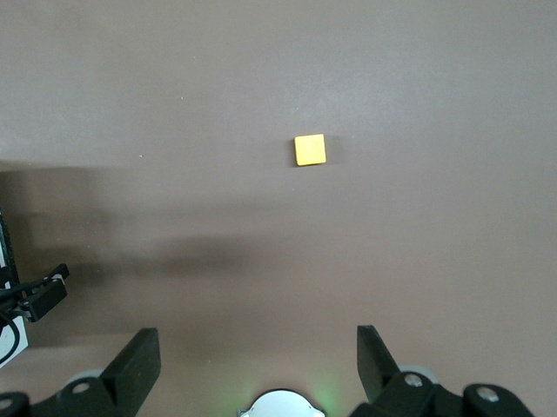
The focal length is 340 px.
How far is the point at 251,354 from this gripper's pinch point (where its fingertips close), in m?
0.614

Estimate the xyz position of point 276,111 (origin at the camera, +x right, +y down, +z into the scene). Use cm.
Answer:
(-0.8, -18.3, 62.6)

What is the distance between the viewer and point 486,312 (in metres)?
0.690

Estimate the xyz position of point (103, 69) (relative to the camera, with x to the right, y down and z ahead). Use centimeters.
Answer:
(-32.9, -26.0, 61.9)

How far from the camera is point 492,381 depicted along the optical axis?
0.719m

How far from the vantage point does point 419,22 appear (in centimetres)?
59.2

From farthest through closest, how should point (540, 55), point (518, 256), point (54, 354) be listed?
1. point (54, 354)
2. point (518, 256)
3. point (540, 55)

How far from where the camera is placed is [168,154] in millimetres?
645

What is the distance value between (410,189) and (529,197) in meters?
0.232

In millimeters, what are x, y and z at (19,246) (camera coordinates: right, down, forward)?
(-537, 75, 686)

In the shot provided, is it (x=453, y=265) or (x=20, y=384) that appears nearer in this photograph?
(x=453, y=265)

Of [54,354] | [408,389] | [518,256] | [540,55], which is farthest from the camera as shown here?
[54,354]

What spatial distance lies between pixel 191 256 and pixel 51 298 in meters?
0.242

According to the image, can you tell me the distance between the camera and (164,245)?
680 mm

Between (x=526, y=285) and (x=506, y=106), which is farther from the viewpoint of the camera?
(x=526, y=285)

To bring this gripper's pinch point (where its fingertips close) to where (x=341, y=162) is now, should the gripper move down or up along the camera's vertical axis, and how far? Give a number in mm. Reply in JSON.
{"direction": "up", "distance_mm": 149}

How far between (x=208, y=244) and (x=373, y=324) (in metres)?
0.380

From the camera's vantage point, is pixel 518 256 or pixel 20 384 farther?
pixel 20 384

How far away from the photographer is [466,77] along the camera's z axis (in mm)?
607

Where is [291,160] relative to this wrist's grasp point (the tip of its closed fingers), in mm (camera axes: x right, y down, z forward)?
(31, -154, 478)

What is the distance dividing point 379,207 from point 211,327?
0.428 meters

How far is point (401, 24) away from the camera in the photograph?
593 mm

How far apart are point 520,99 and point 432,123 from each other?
0.165 m

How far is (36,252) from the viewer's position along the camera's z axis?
68.9 cm

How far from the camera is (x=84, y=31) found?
1.992ft

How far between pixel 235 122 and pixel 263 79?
9.3 cm

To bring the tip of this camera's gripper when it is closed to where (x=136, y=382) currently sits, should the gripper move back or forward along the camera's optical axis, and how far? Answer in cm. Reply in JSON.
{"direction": "back", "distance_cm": 3.9}
